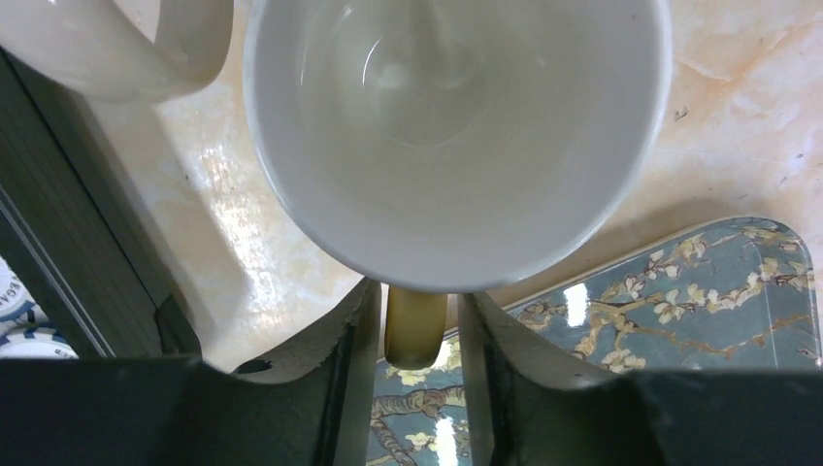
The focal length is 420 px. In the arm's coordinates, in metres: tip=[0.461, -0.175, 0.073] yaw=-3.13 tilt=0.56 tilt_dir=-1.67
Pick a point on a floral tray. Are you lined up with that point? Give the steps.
Floral tray: pixel (701, 303)
Spot straight below the gripper: (418, 287)
Gap right in the image ~ 0.152 m
Gap up in the image ~ -0.038 m
Image right, in the arm's axes = (cos(yaw), sin(yaw)) = (cos(-3.13), sin(-3.13)) = (-1.000, -0.012)
Image up, in the arm's axes = (-sin(yaw), cos(yaw)) = (0.012, -1.000)
Move = gap right * image right + gap up * image up = 0.152 * (-1.000, -0.012) + (-0.038) * (0.012, -1.000) = (-0.152, 0.036) m
New position = tip + move = (0.461, -0.175) + (-0.152, 0.036) = (0.309, -0.139) m
Distance to move = sqrt((-0.152)**2 + 0.036**2) = 0.156 m
Lined up (within 0.02 m)? 0.156 >= 0.02, so no
